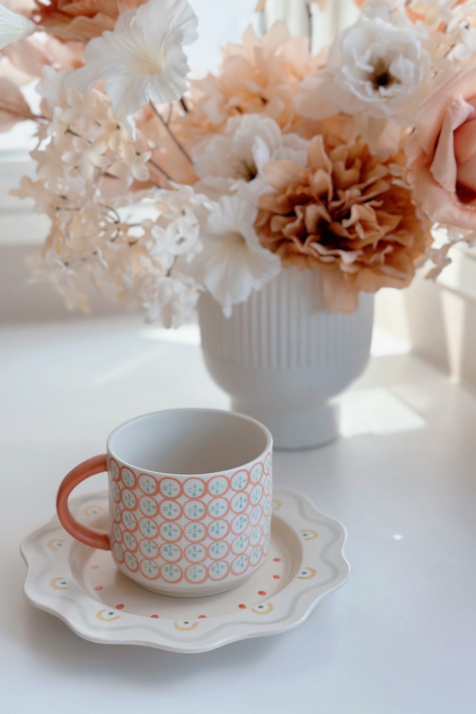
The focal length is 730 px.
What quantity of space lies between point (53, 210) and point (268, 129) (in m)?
0.18

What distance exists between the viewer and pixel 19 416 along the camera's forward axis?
77 centimetres

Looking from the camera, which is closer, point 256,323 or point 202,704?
point 202,704

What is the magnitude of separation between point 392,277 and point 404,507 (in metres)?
0.18

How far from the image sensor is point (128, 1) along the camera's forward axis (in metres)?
0.49

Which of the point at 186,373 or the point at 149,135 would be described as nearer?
the point at 149,135

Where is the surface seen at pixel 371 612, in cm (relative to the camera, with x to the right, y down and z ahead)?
(8, 16, 45)

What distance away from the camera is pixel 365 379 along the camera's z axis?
87 centimetres

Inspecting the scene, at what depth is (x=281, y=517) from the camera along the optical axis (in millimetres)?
525

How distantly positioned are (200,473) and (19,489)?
0.62ft

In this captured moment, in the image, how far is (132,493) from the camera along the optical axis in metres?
0.42

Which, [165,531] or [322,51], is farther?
[322,51]

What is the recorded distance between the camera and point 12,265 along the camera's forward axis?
108cm

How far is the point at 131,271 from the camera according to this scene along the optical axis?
1.85 ft

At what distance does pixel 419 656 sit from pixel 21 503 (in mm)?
336

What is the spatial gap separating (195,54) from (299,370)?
80cm

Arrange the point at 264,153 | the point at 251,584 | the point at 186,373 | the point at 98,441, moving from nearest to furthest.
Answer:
the point at 251,584, the point at 264,153, the point at 98,441, the point at 186,373

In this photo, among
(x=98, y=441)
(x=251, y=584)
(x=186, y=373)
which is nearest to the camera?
(x=251, y=584)

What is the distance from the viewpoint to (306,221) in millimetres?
562

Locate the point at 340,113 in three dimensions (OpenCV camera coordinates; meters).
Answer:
(0.08, -0.20, 0.59)

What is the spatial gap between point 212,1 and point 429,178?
859 mm

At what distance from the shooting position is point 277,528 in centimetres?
52

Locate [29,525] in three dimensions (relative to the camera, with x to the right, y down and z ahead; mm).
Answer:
(-161, 130, 559)
